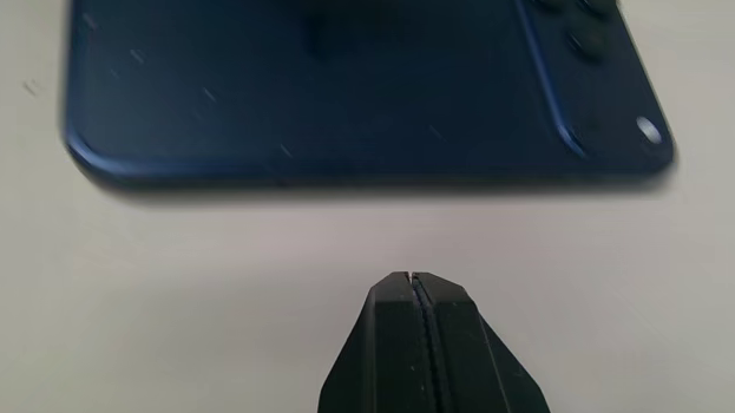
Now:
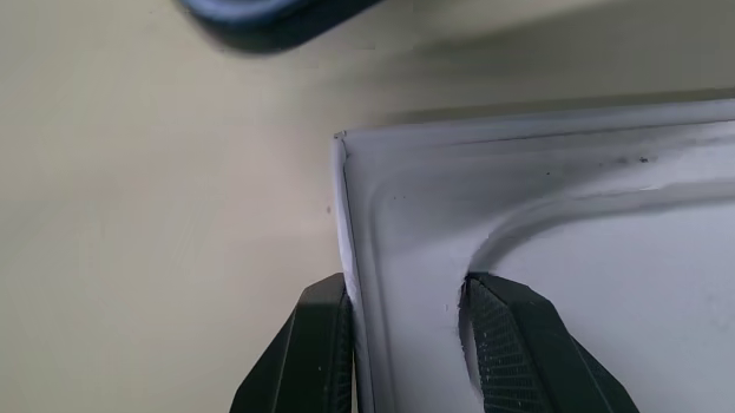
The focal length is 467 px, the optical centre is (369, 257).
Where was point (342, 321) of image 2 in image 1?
on the gripper
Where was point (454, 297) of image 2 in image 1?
out of view
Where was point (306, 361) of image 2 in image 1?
on the gripper
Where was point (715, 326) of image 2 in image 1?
out of view
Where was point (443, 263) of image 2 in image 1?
out of view
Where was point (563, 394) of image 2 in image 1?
on the gripper
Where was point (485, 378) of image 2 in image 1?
on the gripper
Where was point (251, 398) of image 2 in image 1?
on the gripper
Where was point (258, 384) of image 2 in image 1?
on the gripper
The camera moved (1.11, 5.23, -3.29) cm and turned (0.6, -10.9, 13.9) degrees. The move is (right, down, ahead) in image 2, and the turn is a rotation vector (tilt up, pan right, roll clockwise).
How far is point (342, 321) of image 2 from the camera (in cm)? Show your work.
Same point in image 1: it moves with the camera, so can't triangulate
Depth by eye ≈ 7.7 cm
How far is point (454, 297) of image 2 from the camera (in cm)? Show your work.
Same point in image 1: out of view, so can't triangulate
Depth by eye ≈ 9.8 cm
